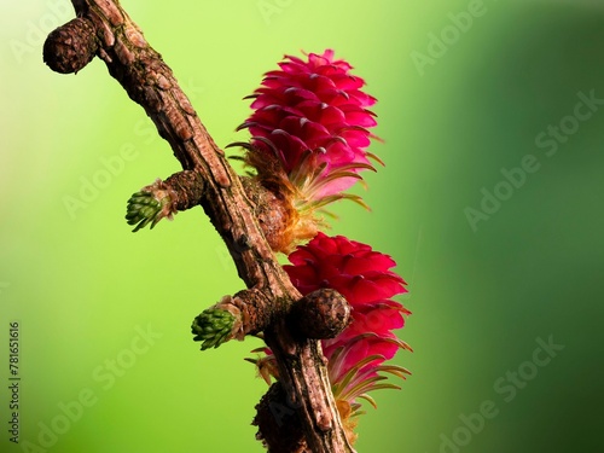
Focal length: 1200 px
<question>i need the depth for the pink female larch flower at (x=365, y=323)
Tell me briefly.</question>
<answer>Estimated at 9.9 centimetres.</answer>
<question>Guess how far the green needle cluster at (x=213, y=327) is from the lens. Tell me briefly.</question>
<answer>Close to 8.6 centimetres.</answer>
